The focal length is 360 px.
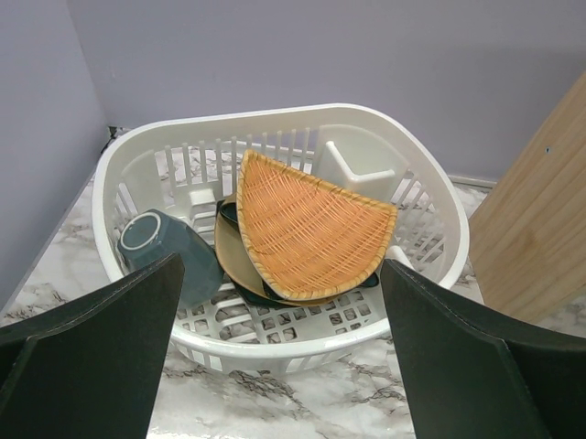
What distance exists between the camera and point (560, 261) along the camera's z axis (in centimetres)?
40.4

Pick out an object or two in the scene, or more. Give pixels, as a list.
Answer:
- white basket [439, 219]

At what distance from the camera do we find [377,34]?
0.536m

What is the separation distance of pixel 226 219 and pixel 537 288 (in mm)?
395

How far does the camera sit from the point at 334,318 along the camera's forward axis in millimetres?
479

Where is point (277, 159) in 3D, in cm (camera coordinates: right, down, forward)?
(-2.6, -9.7, 54.2)

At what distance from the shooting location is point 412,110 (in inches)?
24.66

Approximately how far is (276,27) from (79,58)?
0.325 metres

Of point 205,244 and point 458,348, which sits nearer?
point 458,348

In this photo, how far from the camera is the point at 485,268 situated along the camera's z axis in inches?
21.19

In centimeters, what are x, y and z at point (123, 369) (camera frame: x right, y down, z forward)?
(-4.8, 4.1, 9.9)

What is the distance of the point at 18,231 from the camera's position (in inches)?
18.99

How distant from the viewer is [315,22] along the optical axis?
530 millimetres

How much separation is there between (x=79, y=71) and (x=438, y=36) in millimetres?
569

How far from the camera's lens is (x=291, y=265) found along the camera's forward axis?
430mm

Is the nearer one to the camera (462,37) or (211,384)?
(211,384)

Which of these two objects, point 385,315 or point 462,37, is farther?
point 462,37

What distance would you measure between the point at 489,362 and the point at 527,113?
2.268 ft
